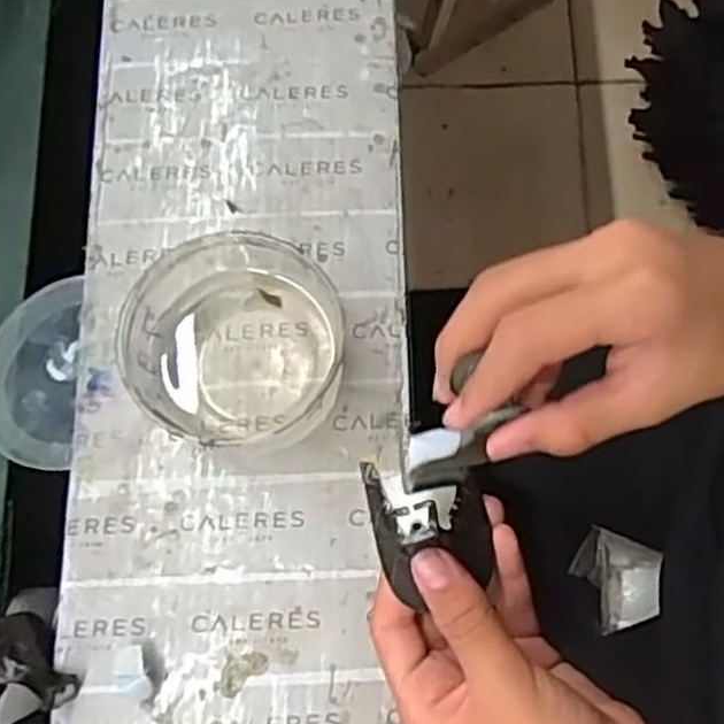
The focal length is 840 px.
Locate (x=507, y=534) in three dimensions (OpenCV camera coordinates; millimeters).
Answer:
(63, 73, 346)

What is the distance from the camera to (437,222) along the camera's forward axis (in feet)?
4.80

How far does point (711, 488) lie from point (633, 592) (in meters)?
0.19

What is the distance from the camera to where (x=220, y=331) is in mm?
523

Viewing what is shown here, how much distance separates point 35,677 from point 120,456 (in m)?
0.12

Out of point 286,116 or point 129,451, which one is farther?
point 286,116

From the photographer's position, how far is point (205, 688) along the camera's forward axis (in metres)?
0.47

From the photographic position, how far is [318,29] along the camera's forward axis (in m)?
0.59

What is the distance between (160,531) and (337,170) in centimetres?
24.9

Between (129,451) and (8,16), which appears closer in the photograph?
(129,451)

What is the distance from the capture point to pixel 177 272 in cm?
48.9

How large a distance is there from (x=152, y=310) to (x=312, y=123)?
171 millimetres

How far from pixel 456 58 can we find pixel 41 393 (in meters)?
1.30

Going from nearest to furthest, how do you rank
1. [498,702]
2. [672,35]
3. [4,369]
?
[498,702] → [4,369] → [672,35]

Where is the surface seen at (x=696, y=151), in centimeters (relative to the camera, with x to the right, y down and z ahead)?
(54.7, -34.2, 131.2)

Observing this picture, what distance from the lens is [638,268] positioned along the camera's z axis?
26.7 cm

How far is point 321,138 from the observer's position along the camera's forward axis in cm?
56.5

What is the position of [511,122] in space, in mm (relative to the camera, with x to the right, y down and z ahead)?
(282, -437, 1531)

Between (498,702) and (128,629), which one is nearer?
(498,702)

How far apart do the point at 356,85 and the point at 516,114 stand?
1043 mm

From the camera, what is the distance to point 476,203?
1.47 metres

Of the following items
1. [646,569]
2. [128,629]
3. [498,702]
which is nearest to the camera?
[498,702]

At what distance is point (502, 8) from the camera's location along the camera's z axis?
5.260 ft
